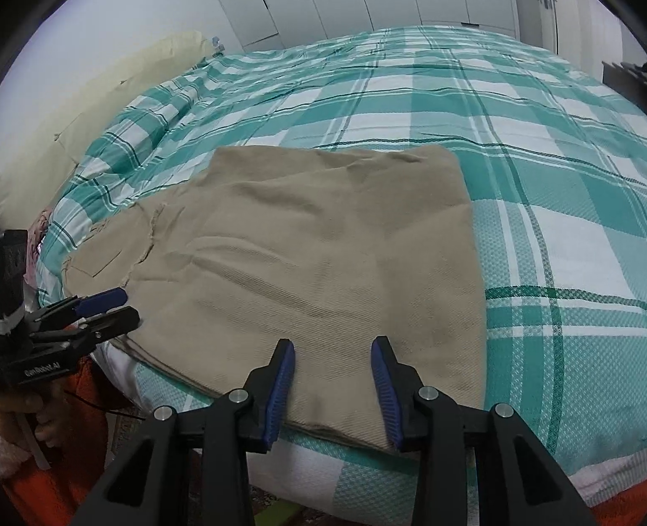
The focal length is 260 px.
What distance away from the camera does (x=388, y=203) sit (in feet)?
0.55

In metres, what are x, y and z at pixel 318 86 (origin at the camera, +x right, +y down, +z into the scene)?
(-0.011, -0.347, 0.423)

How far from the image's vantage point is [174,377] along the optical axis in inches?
5.11

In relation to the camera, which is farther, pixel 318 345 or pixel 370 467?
pixel 318 345

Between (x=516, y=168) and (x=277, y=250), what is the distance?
210 mm

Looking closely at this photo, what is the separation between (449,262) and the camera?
12.5 centimetres

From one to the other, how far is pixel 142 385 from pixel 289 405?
0.12 metres

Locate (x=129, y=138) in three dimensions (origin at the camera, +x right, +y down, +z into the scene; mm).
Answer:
(-589, -390, 555)

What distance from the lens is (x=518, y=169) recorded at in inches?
6.55

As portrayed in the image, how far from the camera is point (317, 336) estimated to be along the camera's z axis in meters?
0.12

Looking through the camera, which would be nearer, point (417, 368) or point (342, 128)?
point (417, 368)

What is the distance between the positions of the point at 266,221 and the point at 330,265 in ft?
0.23

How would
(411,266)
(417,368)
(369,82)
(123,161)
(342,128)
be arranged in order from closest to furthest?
(417,368) < (411,266) < (342,128) < (369,82) < (123,161)

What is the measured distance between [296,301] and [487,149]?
21.8cm

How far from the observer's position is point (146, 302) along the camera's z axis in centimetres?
17.8

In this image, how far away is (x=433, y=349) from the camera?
105mm

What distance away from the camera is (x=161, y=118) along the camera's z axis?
65.0 centimetres

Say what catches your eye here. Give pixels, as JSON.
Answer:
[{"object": "cream pillow", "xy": [67, 130]}, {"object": "bed cover", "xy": [558, 226]}]
